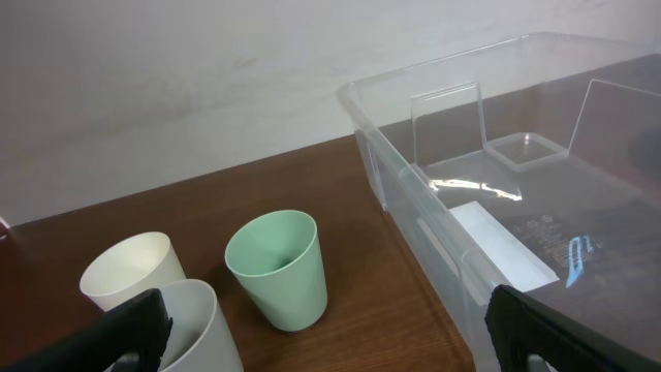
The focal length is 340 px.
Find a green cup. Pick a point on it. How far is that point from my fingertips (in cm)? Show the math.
Where the fingertips would meet: pixel (328, 306), depth ≈ 9.5 cm
Green cup: pixel (272, 252), depth ≈ 31.5 cm
Ahead = object depth - fingertip depth = 31.5 - 9.5 = 22.0 cm
Right of the fingertips ≈ -5.5 cm
Down from the fingertips ≈ 2.8 cm
Straight-line distance = √(ahead² + right² + down²) = √(22.0² + (-5.5)² + 2.8²) = 22.8 cm
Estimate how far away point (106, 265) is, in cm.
30.8
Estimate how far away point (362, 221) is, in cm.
40.2
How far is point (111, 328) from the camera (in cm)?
7.1
